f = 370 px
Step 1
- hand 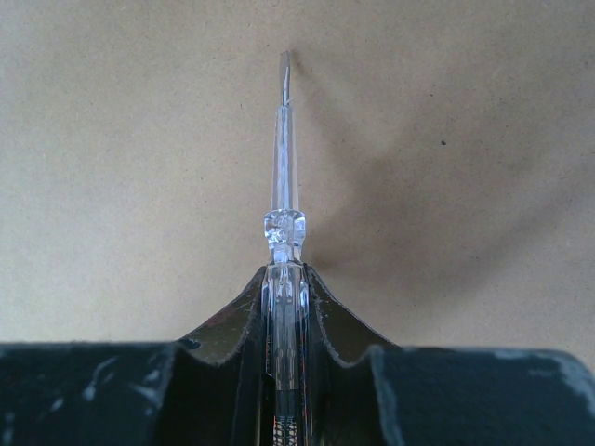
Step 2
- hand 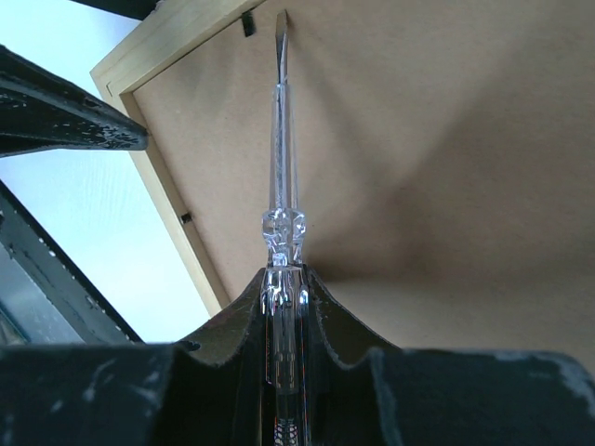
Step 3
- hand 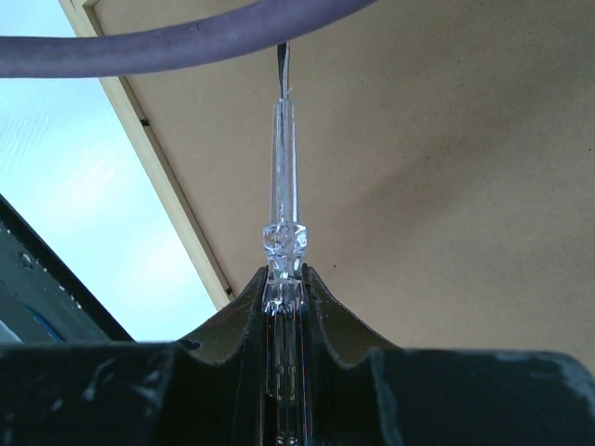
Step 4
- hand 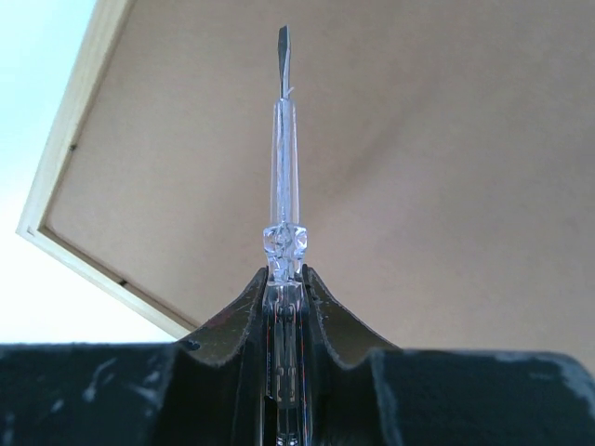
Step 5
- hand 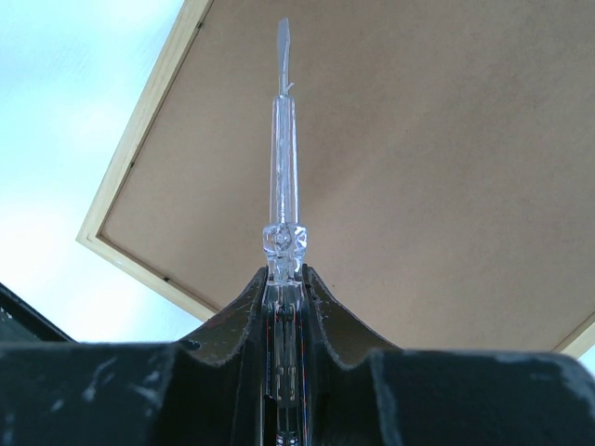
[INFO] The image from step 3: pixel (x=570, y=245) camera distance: 18.0 centimetres.
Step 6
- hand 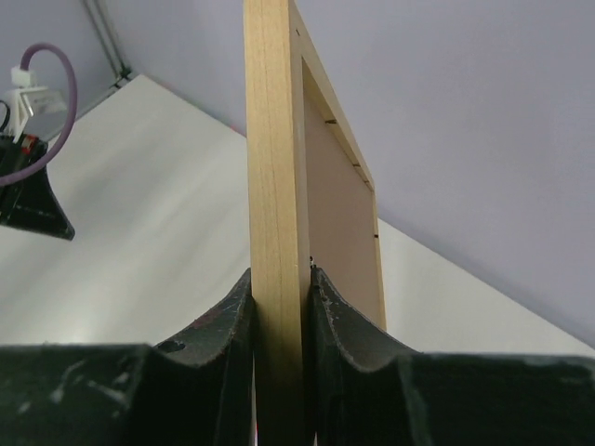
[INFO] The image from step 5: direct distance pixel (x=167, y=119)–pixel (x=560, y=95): 29.3 centimetres.
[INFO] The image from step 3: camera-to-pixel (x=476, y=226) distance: 19.1 centimetres.
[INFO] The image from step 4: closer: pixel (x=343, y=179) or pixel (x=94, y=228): Pixel (x=343, y=179).
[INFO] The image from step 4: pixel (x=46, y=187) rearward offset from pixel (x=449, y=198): 3.8 centimetres.
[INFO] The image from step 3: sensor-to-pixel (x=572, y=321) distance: 19.3 centimetres.
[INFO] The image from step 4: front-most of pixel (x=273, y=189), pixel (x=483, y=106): Pixel (x=483, y=106).
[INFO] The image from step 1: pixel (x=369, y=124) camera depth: 13.3 centimetres.
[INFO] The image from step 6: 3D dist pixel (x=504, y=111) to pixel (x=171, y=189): 53.4 centimetres.
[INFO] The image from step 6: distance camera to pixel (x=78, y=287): 56.9 centimetres.
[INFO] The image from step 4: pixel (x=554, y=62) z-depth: 18.3 centimetres.
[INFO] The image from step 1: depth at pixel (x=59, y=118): 17.0 centimetres.
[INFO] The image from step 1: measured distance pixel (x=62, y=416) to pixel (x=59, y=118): 18.1 centimetres.
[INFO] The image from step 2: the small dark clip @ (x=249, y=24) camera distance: 11.7 centimetres.
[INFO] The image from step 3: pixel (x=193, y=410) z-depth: 3.9 centimetres.
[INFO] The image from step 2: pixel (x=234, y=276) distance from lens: 18.9 centimetres.
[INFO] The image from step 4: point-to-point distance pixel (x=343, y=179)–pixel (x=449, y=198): 6.4 centimetres.
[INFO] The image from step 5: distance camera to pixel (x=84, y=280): 34.8 centimetres.
